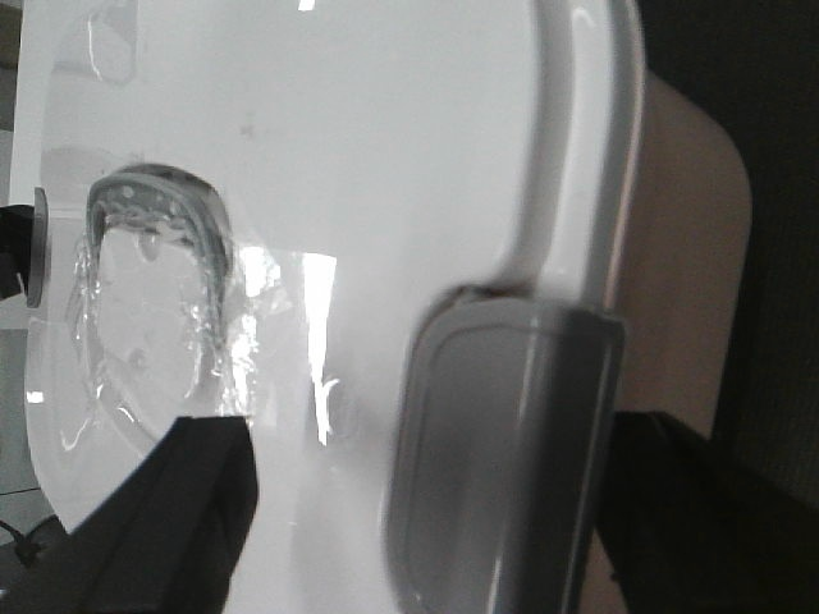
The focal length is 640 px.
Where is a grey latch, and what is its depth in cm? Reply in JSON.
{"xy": [512, 448], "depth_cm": 9.9}
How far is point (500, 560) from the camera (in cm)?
9.9
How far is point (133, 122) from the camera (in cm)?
22.7
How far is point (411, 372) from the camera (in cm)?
11.7
